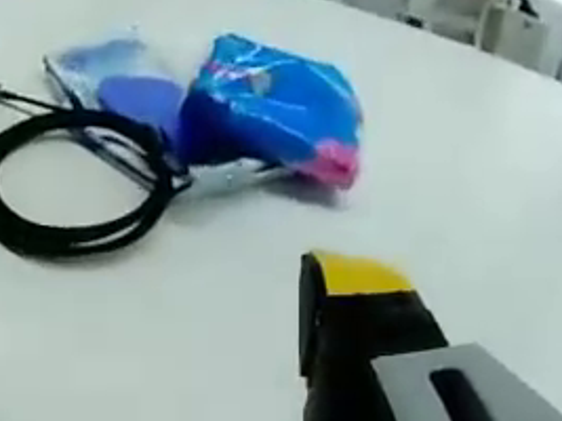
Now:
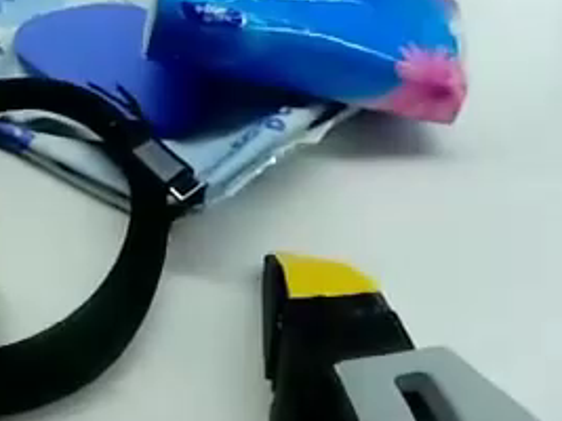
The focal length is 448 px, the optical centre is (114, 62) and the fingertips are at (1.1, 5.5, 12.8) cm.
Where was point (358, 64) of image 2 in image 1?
[292, 144]
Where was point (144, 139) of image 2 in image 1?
[168, 154]
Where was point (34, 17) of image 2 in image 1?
[112, 76]
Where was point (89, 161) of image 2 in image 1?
[136, 161]
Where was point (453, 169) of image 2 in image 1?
[346, 217]
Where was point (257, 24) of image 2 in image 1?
[239, 109]
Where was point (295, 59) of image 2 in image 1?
[256, 133]
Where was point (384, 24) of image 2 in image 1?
[315, 124]
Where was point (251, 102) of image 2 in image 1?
[229, 150]
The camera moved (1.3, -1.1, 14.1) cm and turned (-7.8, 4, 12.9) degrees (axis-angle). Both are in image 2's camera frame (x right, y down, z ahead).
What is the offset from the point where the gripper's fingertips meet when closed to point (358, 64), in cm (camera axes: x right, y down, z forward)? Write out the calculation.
Same point in image 1: (292, 144)
Lens distortion: large, but it mostly cancels out here
With the camera's turn undone = (292, 144) rotated by (7.8, -4, -12.9) degrees = (262, 45)
Parallax in x = 262 − 358 = -96 px
Pixels from centre = 262 − 114 = 148 px
Depth = (focal length × move right − pixels from centre × move ahead) / parallax = (448 × 1.3 − 148 × 14.1) / (-96) = (582.4 − 2086.8) / (-96) = -1504.4 / (-96) = 15.7 cm
Right of the camera ≈ 9.6 cm
Down from the camera ≈ 0.1 cm
From the fingertips = (right, down, depth) − fingertips = (9.6, 0.1, 15.7) − (1.1, 5.5, 12.8) = (8.5, -5.4, 2.9) cm
Between the fingers? no
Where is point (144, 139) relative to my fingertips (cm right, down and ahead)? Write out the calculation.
Same point in image 1: (168, 154)
Lens distortion: small
With the camera's turn undone = (168, 154) rotated by (7.8, -4, -12.9) degrees = (148, 81)
Parallax in y = 81 − 139 = -58 px
Pixels from centre = 81 − 62 = 19 px
Depth = (focal length × move down − pixels from centre × move ahead) / parallax = (448 × (-1.1) − 19 × 14.1) / (-58) = (-492.8 − 267.9) / (-58) = -760.7 / (-58) = 13.1 cm
Right of the camera = (x − centre x) × depth / focal length = (144 − 114) × 13.1 / 448 = 0.9 cm
Down from the camera = (y − centre y) × depth / focal length = (139 − 62) × 13.1 / 448 = 2.3 cm
From the fingertips = (right, down, depth) − fingertips = (0.9, 2.3, 13.1) − (1.1, 5.5, 12.8) = (-0.2, -3.2, 0.3) cm
Between the fingers? no
